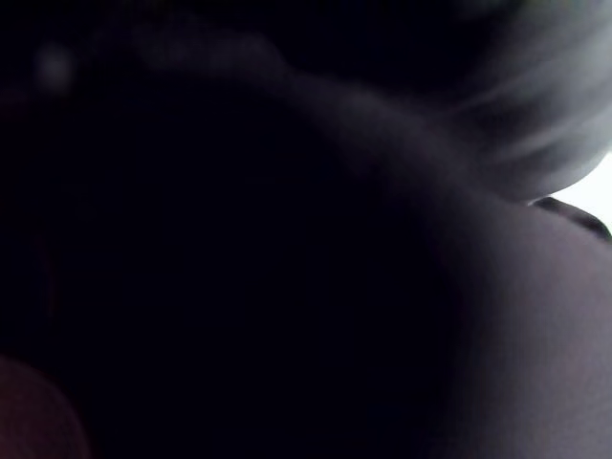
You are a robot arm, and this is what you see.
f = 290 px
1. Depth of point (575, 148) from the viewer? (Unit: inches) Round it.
3 inches
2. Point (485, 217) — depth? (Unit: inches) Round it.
3 inches
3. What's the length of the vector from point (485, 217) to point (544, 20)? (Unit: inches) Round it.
2 inches
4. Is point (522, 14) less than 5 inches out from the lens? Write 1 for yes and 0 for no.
1
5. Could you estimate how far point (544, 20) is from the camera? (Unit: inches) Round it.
3 inches
